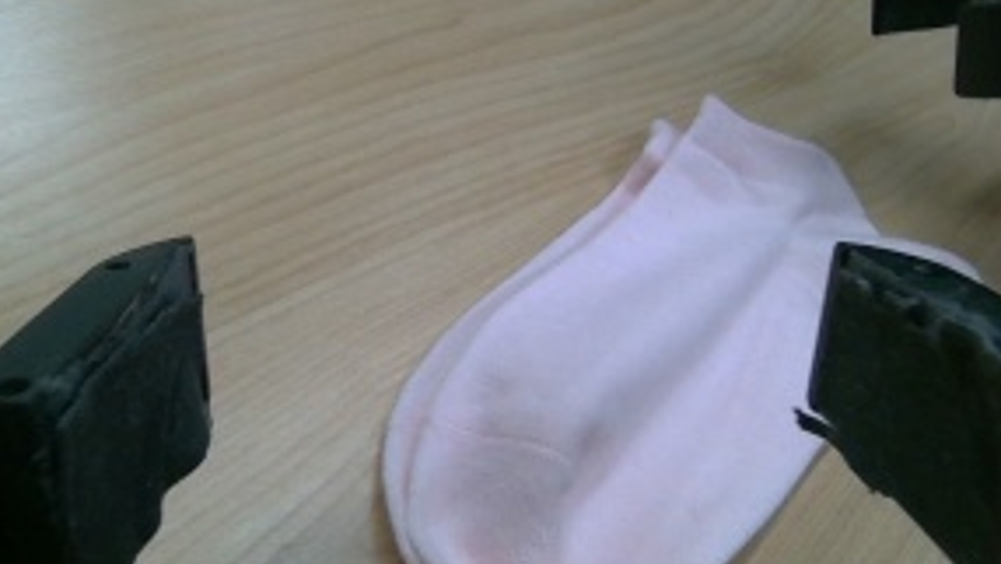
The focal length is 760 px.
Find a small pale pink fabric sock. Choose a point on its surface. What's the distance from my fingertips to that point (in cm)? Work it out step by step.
Where the fingertips would meet: pixel (499, 320), depth: about 11.4 cm
Small pale pink fabric sock: pixel (596, 450), depth: about 15.4 cm
Ahead = object depth - fingertip depth = 15.4 - 11.4 = 4.0 cm
Right of the fingertips: about 2.3 cm
Down from the fingertips: about 2.9 cm
Straight-line distance = sqrt(ahead^2 + right^2 + down^2) = sqrt(4.0^2 + 2.3^2 + 2.9^2) = 5.4 cm
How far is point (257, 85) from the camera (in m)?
0.216
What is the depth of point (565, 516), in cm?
14.6
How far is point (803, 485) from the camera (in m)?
0.172
